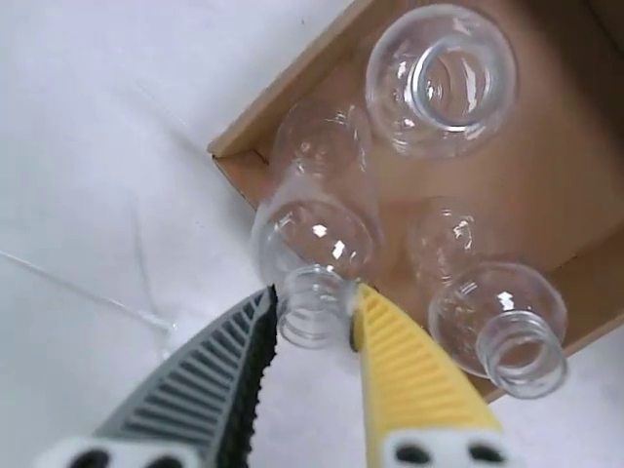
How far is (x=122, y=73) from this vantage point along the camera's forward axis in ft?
0.68

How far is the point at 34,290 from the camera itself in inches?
9.47

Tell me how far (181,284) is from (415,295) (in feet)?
0.40

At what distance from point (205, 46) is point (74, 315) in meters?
0.16

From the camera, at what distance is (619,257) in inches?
7.51

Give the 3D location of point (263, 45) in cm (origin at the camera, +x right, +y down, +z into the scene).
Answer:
(-2.2, -8.6, 20.0)

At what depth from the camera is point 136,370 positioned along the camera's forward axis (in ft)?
0.82

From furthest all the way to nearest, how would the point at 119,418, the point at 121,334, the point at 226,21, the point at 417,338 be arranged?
the point at 121,334 > the point at 226,21 > the point at 417,338 > the point at 119,418

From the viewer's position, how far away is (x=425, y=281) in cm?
22.1

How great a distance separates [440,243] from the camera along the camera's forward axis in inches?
8.47

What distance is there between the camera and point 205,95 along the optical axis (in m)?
0.21

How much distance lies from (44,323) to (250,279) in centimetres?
12.0

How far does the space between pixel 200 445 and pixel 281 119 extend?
15.0cm

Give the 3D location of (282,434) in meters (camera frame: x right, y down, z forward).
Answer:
(-0.017, 0.114, 0.252)

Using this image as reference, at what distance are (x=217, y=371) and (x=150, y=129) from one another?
154 millimetres

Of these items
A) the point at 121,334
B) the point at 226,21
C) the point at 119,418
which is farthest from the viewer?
the point at 121,334

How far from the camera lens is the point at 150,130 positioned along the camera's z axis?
214 mm

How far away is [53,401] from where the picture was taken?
0.847 feet

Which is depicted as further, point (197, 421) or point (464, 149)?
point (464, 149)

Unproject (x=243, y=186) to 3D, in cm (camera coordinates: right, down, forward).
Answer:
(-2.7, -1.9, 17.1)

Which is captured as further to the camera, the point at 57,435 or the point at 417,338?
the point at 57,435

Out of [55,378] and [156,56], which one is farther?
[55,378]

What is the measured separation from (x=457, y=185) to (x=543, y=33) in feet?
0.24
